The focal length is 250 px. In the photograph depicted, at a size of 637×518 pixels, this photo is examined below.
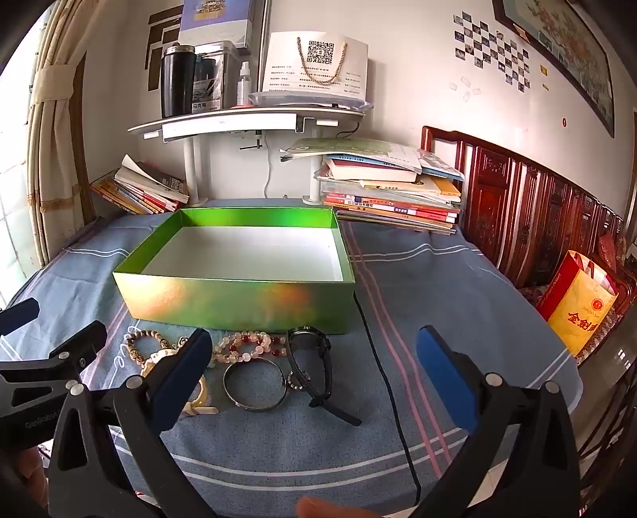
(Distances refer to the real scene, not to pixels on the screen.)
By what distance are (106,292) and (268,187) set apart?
0.52m

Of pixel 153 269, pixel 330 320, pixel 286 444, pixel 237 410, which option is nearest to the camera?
pixel 286 444

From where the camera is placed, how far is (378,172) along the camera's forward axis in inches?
17.17

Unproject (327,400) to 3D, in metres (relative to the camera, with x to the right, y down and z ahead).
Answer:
(0.011, 0.124, 0.191)

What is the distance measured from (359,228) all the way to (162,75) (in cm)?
51.6

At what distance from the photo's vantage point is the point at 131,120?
1.683 feet

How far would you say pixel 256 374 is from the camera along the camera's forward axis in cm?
21.4

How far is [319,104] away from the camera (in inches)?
14.31

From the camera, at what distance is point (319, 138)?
1.763 feet

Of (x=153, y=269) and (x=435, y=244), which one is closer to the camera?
(x=153, y=269)

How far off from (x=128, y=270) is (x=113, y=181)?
459mm

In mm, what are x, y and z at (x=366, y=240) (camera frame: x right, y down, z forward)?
(95, -34, 447)

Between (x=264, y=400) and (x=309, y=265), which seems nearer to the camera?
(x=264, y=400)

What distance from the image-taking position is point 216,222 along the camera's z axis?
1.308 ft

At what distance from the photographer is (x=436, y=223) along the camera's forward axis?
49.4 cm

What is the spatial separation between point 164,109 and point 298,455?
22.15 inches

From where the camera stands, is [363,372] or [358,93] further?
[358,93]

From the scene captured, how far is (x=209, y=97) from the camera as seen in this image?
0.42m

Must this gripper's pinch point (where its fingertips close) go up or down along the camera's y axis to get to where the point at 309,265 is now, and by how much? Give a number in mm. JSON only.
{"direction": "up", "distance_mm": 26}

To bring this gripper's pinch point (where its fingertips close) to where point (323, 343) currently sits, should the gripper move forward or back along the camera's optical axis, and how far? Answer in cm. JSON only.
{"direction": "forward", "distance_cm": 10.3}

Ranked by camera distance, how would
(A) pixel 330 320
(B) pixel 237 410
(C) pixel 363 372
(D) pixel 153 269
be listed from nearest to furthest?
1. (B) pixel 237 410
2. (C) pixel 363 372
3. (A) pixel 330 320
4. (D) pixel 153 269

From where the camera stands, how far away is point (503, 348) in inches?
9.07

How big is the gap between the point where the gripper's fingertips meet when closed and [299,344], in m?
0.13

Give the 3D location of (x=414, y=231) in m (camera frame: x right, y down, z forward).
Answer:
(0.210, -0.059, 0.485)

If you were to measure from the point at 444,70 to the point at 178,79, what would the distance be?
738 mm

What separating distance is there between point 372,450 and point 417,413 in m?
0.06

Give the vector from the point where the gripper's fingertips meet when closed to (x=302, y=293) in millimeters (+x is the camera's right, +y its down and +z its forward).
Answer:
(-13, -5, 100)
